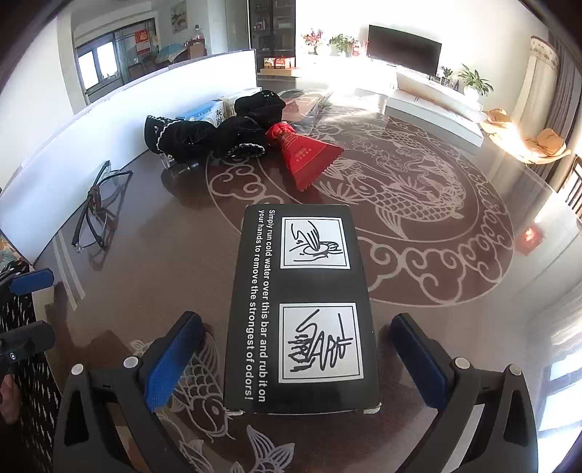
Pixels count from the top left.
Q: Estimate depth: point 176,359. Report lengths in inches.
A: 3.1 inches
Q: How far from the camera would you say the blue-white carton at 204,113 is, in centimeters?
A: 21.4 centimeters
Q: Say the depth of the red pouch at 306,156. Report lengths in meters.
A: 0.163 meters
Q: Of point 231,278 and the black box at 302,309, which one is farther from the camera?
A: point 231,278
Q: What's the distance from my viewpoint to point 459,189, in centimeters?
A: 19.2 centimeters
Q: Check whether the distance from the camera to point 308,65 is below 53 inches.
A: no
